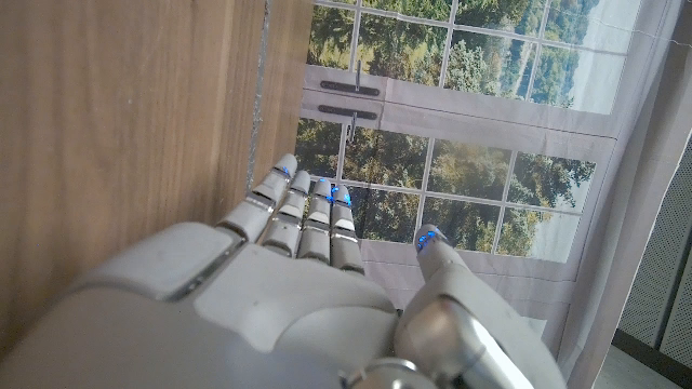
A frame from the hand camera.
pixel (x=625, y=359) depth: 103 cm
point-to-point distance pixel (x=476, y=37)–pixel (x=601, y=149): 38 cm
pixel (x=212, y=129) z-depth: 18 cm
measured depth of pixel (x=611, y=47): 53 cm
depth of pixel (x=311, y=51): 50 cm
